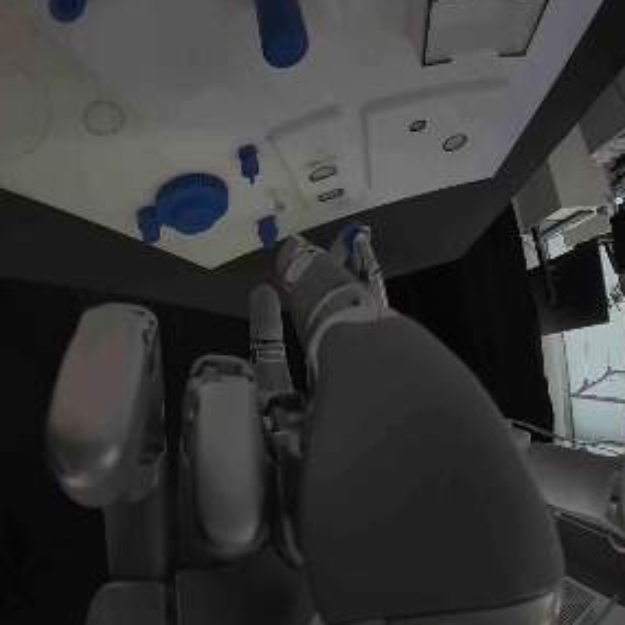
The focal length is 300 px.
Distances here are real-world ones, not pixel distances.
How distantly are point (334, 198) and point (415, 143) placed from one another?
0.304 feet

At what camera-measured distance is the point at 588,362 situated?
6.490 feet

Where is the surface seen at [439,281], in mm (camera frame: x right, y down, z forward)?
(656, -140, 1436)

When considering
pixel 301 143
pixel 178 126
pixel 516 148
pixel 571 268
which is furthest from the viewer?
pixel 571 268

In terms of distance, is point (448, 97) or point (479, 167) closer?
point (448, 97)

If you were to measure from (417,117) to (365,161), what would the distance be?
0.062m

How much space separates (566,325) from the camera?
3.740ft

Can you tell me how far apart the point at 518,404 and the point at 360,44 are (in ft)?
5.133

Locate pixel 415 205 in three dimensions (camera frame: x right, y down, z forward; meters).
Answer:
(0.134, -0.116, 0.366)

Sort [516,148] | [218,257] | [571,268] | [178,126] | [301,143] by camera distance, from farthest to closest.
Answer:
1. [571,268]
2. [218,257]
3. [516,148]
4. [301,143]
5. [178,126]

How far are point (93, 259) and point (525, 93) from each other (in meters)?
0.415

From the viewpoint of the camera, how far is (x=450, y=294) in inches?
55.55

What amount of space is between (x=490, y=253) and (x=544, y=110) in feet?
4.463

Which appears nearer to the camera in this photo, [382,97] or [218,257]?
[382,97]

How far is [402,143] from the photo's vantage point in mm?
221

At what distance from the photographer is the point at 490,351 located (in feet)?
4.309

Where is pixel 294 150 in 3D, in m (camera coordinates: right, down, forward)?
(-0.013, -0.096, 0.206)

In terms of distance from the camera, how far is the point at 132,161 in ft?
0.559

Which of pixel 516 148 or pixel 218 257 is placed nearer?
pixel 516 148

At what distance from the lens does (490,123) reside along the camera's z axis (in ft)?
0.673

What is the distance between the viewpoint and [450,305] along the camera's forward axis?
140.6 cm

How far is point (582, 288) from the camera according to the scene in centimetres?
105.8

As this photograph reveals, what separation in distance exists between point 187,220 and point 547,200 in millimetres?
1557
